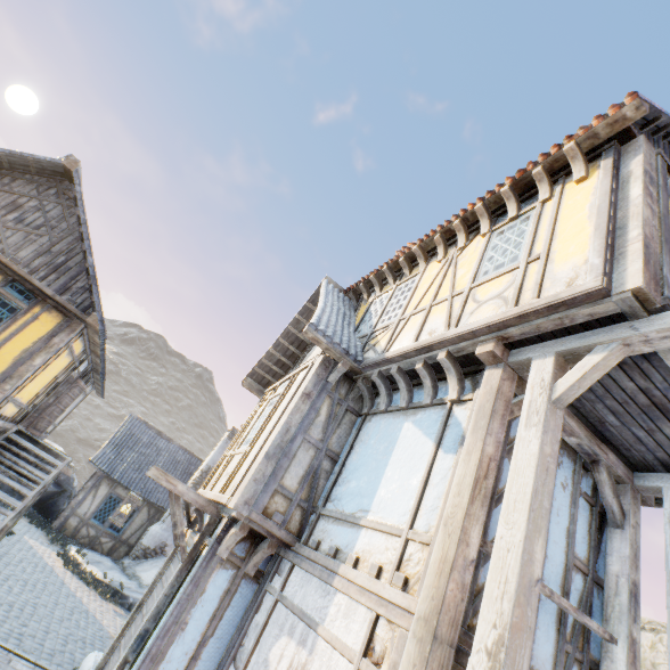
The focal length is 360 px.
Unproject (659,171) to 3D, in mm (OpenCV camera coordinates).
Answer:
(4022, -2034, 4575)

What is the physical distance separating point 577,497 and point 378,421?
2.86 m

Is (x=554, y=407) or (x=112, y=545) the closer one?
(x=554, y=407)

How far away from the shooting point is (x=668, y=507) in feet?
15.4

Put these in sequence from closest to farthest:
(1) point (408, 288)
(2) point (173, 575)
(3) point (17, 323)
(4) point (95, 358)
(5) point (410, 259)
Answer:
1. (2) point (173, 575)
2. (1) point (408, 288)
3. (5) point (410, 259)
4. (3) point (17, 323)
5. (4) point (95, 358)

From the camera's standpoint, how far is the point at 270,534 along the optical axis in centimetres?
557

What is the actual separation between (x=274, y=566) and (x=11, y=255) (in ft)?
31.0

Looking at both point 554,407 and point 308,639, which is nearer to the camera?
point 554,407

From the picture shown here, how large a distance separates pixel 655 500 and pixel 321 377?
5372mm

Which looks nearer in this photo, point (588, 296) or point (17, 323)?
point (588, 296)

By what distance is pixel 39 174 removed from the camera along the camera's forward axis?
947 cm

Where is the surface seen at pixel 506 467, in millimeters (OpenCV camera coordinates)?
(2081, 1609, 4537)

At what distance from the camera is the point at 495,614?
9.09ft

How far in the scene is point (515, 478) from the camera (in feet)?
11.0

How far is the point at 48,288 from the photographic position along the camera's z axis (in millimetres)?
8922

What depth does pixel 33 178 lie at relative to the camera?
9.41 metres

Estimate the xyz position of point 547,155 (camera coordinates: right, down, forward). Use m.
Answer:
(3.15, -2.67, 5.42)

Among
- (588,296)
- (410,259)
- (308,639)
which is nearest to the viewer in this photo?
(588,296)

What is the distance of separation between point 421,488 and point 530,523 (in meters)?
1.49

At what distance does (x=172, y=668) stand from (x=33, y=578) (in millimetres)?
9684

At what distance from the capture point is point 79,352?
1111 centimetres

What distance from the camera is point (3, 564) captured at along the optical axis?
10.7 meters

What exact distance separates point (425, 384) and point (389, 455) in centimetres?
116
